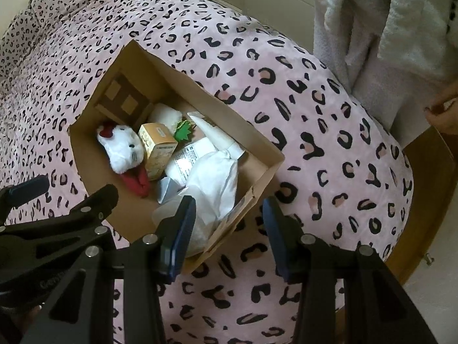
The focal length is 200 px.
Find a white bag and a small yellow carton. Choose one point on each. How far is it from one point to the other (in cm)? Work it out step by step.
White bag: pixel (212, 182), depth ≈ 24.5 cm
Small yellow carton: pixel (157, 144), depth ≈ 26.2 cm
Offset across the image ≈ 9.1 cm
Depth offset = 26.2 - 24.5 = 1.7 cm
Distance = sqrt(offset across the image^2 + depth offset^2) = sqrt(9.1^2 + 1.7^2) = 9.3 cm
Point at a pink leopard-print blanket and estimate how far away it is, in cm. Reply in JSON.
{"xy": [313, 124], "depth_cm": 33.1}
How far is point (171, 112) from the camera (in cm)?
32.8
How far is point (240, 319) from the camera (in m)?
0.247
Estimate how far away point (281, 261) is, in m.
0.072
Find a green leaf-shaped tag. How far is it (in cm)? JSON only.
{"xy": [184, 132], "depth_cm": 33.0}
